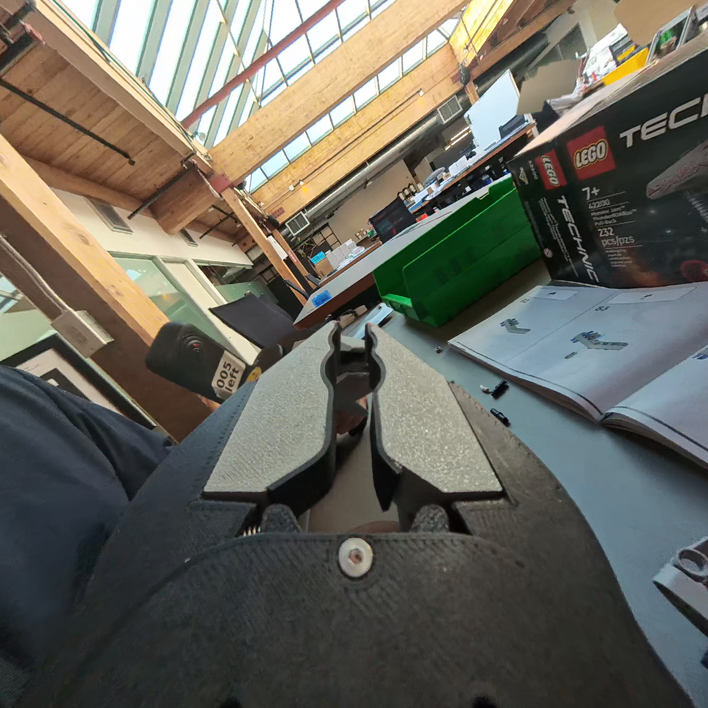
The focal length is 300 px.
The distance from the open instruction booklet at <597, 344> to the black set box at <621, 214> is ninety-nine millimetres.
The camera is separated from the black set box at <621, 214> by two hundred seventeen millimetres.
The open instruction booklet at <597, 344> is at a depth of two hundred nine millimetres.
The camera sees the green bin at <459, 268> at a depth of four hundred two millimetres.
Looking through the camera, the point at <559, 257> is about three hundred eleven millimetres away.
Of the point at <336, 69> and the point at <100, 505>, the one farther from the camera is the point at <336, 69>.
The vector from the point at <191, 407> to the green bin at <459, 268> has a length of eight hundred sixty-three millimetres.
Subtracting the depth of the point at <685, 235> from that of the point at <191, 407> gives seven hundred nineteen millimetres.
